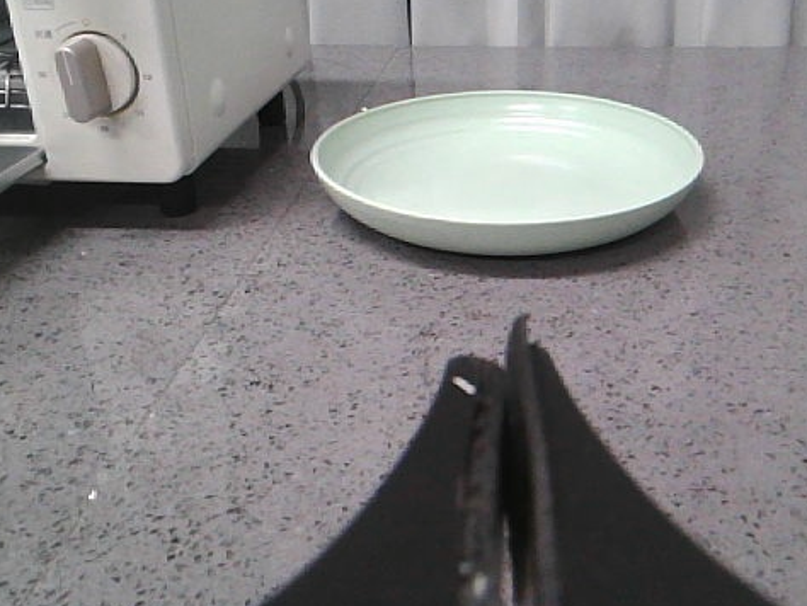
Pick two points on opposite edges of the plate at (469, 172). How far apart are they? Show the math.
True size ≈ 18.7 cm
Edge pixels: (317, 173), (698, 173)
Size in the image = 698 - 317 = 381 px
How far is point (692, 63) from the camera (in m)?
0.70
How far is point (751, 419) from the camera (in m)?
0.27
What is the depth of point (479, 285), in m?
0.35
